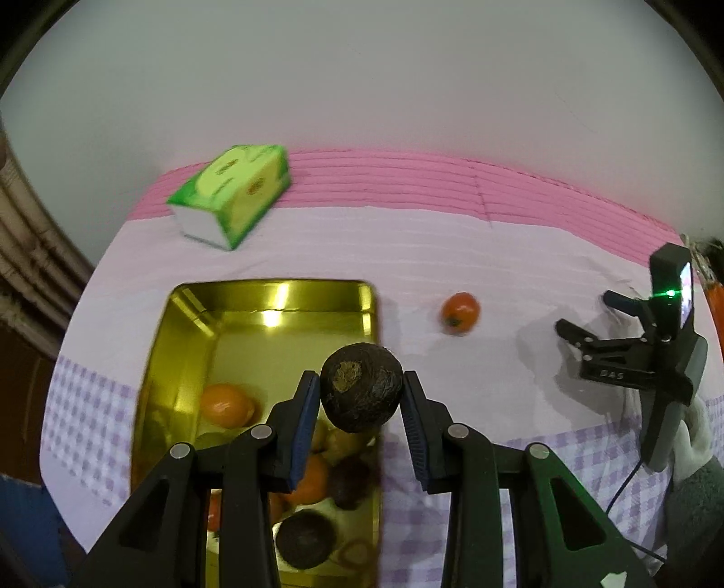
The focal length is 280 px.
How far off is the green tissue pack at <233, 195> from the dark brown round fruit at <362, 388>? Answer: 9.6 inches.
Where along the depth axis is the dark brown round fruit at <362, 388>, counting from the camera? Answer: 4.2 inches.
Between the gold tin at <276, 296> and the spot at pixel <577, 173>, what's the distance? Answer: 20.8 inches.
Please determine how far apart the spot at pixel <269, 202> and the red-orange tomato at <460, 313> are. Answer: 10.0 inches.
